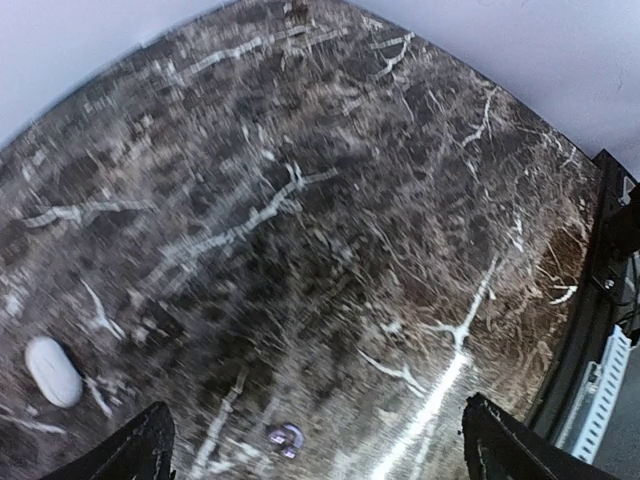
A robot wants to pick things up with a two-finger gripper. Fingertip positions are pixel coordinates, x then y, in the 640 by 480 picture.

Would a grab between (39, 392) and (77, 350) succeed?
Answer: Yes

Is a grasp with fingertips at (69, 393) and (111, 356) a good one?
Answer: No

